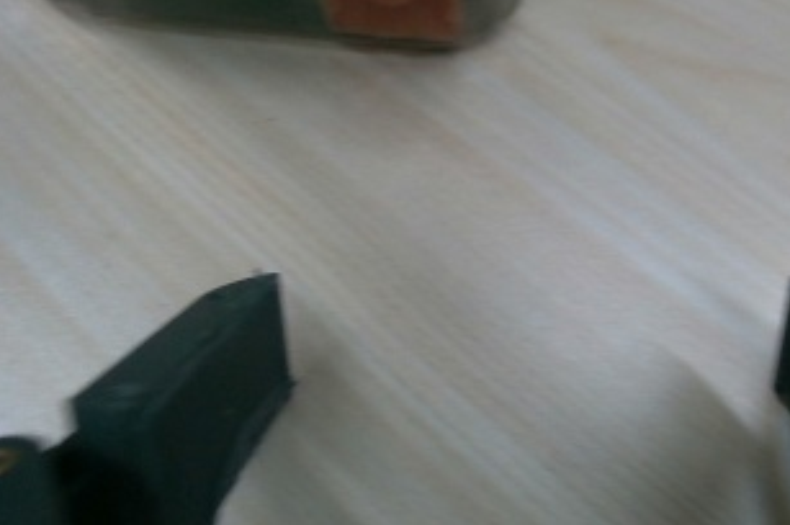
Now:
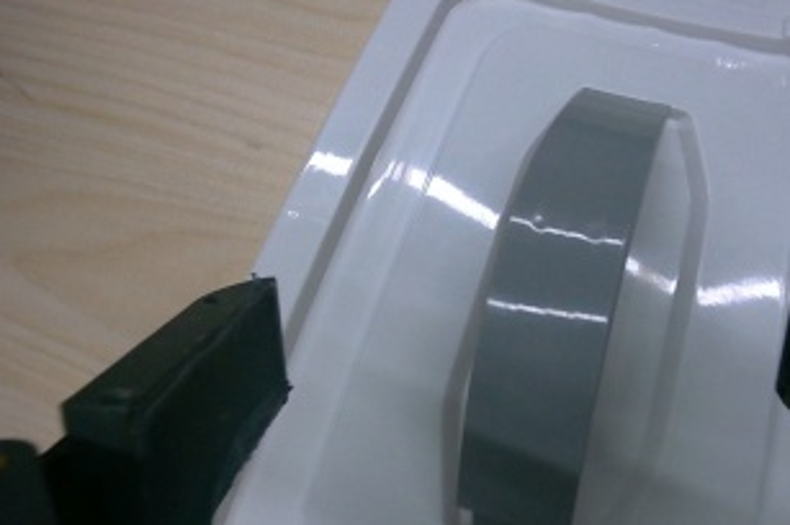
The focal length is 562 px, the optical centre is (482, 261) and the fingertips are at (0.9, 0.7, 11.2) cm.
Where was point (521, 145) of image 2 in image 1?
out of view
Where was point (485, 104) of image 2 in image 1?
out of view
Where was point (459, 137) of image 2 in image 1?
out of view
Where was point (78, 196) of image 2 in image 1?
[666, 10]
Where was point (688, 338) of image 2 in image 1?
out of view
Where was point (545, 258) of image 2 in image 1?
out of view
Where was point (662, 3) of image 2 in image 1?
out of view
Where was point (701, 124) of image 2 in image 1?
out of view
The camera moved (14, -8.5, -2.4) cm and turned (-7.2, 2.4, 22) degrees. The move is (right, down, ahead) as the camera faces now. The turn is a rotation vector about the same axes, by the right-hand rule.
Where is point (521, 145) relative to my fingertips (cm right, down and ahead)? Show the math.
In image 1: out of view, so can't triangulate
Estimated depth ≈ 16.7 cm
Right of the camera = (x - centre x) * depth / focal length = (521 - 482) * 16.7 / 562 = 1.2 cm
Down from the camera = (y - centre y) * depth / focal length = (145 - 261) * 16.7 / 562 = -3.4 cm
From the fingertips = (right, down, depth) - fingertips = (1.2, -3.4, 16.7) - (0.9, 0.7, 11.2) = (0.3, -4.1, 5.5) cm
Would closing now pinch that exact spot? no
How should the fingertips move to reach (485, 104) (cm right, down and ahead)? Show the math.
In image 1: out of view, so can't triangulate
Estimated depth ≈ 17.4 cm
Right of the camera = (x - centre x) * depth / focal length = (485 - 482) * 17.4 / 562 = 0.1 cm
Down from the camera = (y - centre y) * depth / focal length = (104 - 261) * 17.4 / 562 = -4.9 cm
From the fingertips = (right, down, depth) - fingertips = (0.1, -4.9, 17.4) - (0.9, 0.7, 11.2) = (-0.8, -5.6, 6.2) cm
Would closing now pinch that exact spot? no
